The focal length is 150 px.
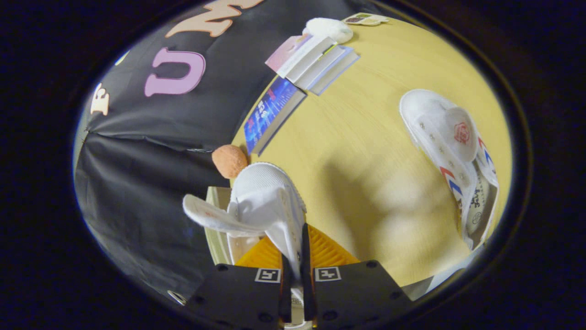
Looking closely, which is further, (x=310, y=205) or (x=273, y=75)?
(x=273, y=75)

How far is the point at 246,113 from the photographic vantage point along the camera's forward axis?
757mm

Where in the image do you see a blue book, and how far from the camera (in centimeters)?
(269,114), 39.8 centimeters

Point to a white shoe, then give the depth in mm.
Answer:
(263, 201), 121 mm

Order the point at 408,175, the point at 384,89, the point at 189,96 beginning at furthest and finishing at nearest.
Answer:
the point at 189,96
the point at 384,89
the point at 408,175

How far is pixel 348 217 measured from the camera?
23.3cm

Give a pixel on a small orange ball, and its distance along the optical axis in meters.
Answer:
[230,161], 0.490 meters

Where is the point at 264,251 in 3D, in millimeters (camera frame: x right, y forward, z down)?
(-24, 93, 67)

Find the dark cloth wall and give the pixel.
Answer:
[151,151]

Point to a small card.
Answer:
(366, 18)

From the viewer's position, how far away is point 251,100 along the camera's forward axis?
0.696 m

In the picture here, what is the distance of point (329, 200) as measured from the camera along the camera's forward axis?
0.266m

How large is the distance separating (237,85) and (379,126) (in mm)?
697

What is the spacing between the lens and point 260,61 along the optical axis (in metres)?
0.500

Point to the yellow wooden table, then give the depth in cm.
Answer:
(357, 151), 24.0 cm

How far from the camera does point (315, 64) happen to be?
0.247 meters

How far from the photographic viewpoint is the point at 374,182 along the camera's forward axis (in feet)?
0.695

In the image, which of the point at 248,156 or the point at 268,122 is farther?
the point at 248,156

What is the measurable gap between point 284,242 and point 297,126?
0.318 meters

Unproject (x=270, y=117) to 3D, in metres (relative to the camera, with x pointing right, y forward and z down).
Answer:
(-0.075, 0.393, -0.171)

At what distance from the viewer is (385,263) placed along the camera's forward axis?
16.2 centimetres

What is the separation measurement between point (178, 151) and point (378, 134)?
3.303 feet

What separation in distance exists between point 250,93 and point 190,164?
577mm
